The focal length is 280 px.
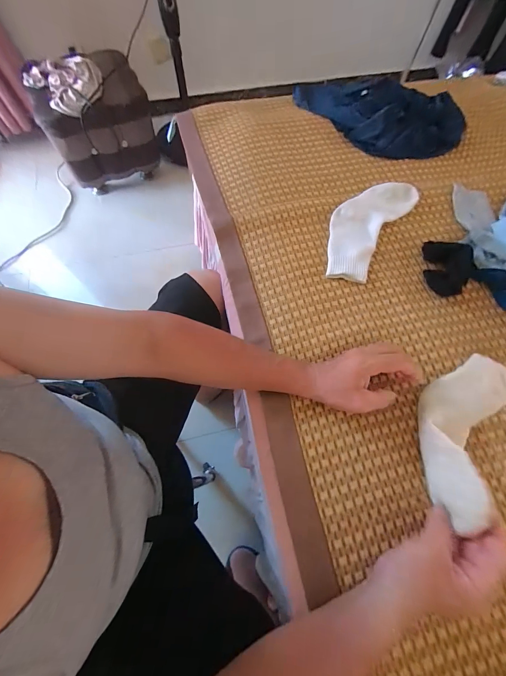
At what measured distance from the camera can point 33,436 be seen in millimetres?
237

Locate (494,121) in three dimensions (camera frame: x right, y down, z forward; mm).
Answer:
(571, -510, 668)

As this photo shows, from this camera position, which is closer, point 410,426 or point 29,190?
point 410,426

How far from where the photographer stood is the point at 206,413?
94.3 cm

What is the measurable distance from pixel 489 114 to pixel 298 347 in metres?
0.767

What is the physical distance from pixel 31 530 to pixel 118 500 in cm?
15.1

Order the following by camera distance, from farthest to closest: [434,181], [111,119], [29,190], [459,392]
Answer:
[29,190]
[111,119]
[434,181]
[459,392]

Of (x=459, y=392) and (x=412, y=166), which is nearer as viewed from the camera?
(x=459, y=392)

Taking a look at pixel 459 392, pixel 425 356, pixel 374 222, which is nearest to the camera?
pixel 459 392

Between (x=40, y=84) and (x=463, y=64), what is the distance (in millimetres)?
1940

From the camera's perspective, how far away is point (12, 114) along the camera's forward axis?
1.264 m

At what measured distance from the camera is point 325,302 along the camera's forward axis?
0.497 m

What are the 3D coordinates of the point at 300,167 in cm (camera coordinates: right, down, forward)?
(10.3, -37.1, 61.6)

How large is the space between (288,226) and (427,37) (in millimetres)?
1869

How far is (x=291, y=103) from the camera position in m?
0.748

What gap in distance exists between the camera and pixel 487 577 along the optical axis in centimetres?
28.5

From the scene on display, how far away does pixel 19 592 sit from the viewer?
0.614ft

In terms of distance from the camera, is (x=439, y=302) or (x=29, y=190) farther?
(x=29, y=190)

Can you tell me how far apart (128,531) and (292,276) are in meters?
0.447

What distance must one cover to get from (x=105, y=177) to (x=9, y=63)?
0.568m

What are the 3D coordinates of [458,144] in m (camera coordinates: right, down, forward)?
(0.466, -0.438, 0.640)

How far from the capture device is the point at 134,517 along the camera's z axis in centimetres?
36.9

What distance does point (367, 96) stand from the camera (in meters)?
0.669
